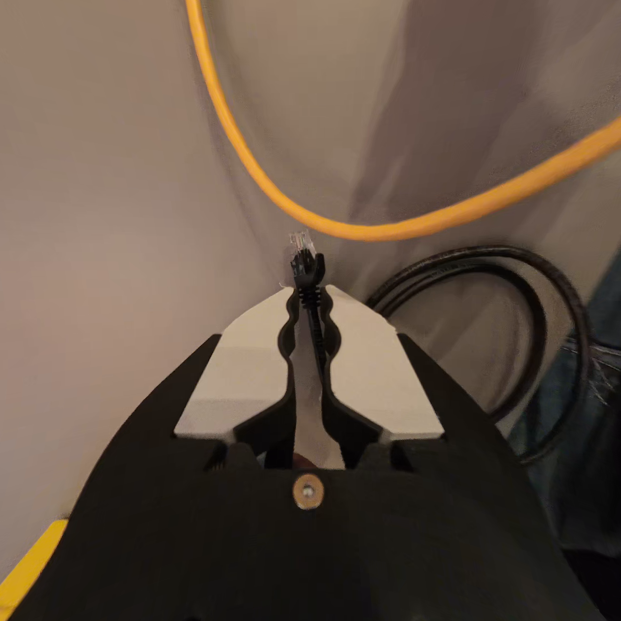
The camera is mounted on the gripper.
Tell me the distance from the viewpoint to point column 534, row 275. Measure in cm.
about 16.0 cm
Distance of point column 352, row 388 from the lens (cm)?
about 7.3 cm
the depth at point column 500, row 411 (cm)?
about 19.3 cm
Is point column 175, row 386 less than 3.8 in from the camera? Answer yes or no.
yes
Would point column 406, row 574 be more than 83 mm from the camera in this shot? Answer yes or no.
no
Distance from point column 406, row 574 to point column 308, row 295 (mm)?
about 103 mm
